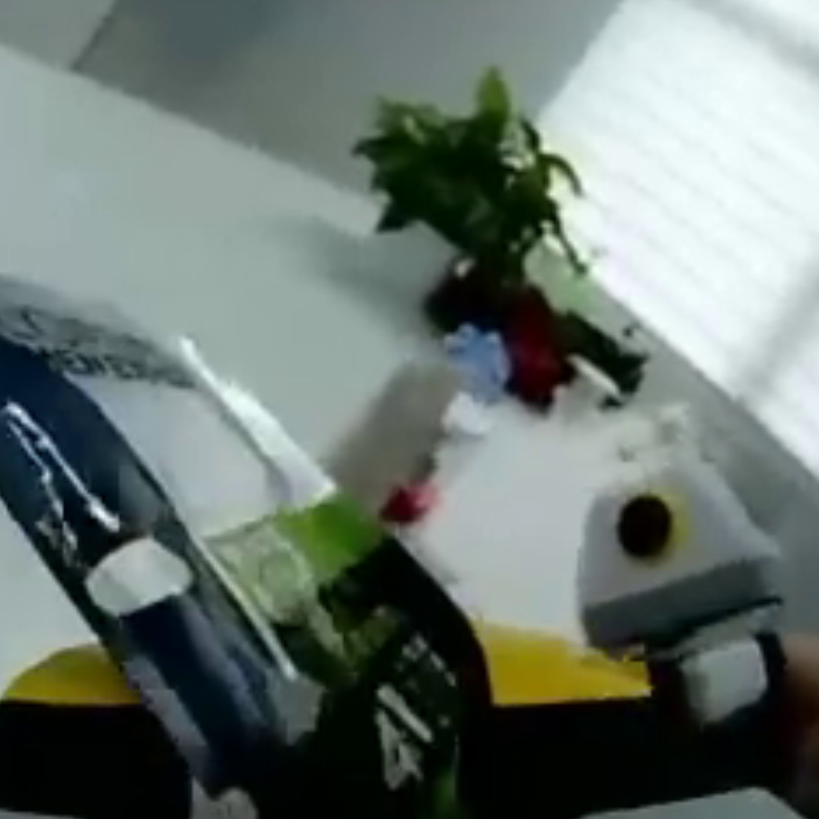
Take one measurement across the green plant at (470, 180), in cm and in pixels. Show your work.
Real size: about 29.1 cm
Edge pixels: (450, 112), (504, 289)
Apparent size = sqrt((504 - 450)^2 + (289 - 112)^2) = 185 px
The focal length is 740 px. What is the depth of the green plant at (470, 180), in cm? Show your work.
Depth = focal length * real size / apparent size = 740 * 29.1 / 185 = 116.4 cm
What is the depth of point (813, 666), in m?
0.200
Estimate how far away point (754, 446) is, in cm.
195.5
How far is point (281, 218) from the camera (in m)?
1.166
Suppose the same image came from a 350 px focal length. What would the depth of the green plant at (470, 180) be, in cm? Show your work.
Depth = focal length * real size / apparent size = 350 * 29.1 / 185 = 55.1 cm
